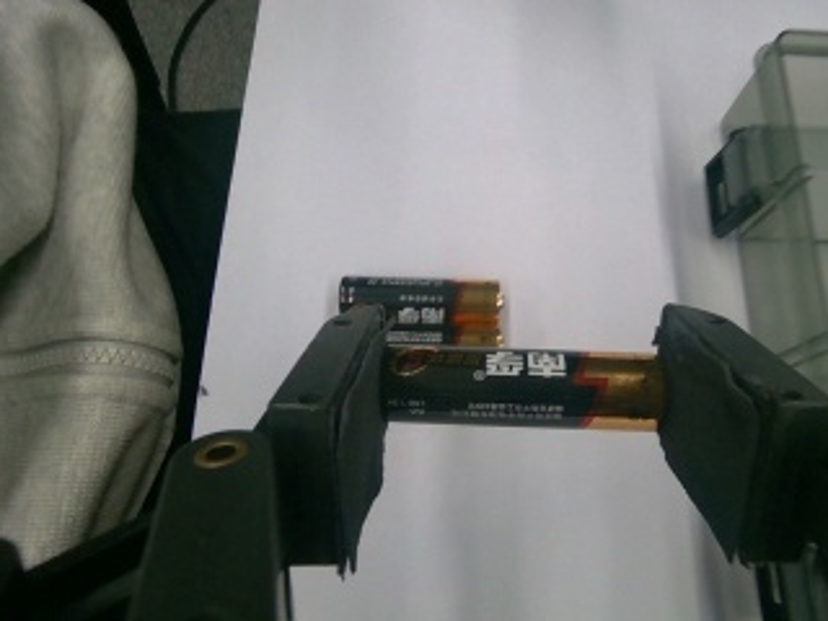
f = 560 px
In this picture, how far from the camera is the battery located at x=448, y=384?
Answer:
About 84 millimeters
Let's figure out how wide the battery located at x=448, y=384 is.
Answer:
About 11 millimeters
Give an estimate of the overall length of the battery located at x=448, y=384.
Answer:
About 42 millimeters
